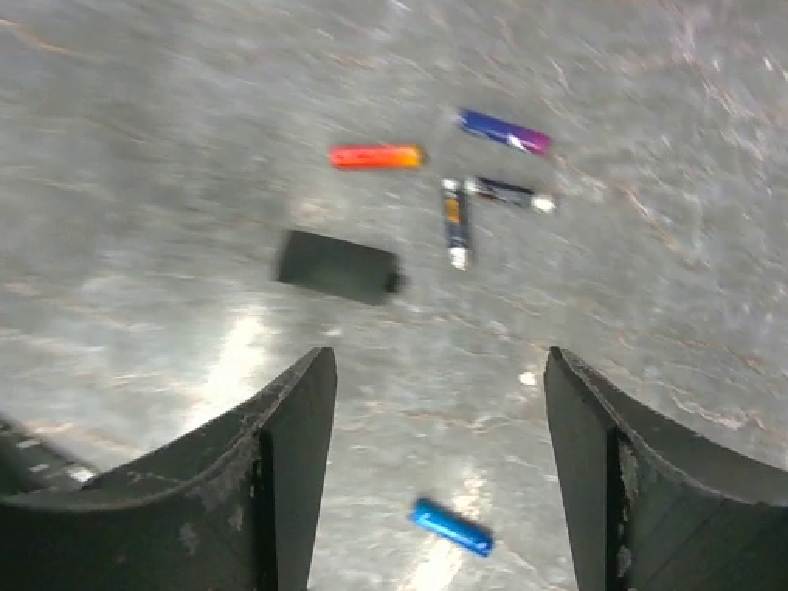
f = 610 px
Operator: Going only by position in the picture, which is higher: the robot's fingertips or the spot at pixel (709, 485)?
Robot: the robot's fingertips
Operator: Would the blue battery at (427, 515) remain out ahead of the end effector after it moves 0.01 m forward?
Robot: yes
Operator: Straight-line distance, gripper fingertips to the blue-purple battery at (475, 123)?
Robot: 0.172 m
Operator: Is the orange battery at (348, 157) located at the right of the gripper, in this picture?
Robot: no
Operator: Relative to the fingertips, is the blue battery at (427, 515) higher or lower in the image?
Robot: lower
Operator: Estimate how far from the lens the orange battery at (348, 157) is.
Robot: 0.292 m
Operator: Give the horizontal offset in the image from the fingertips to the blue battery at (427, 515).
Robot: 0.007 m left
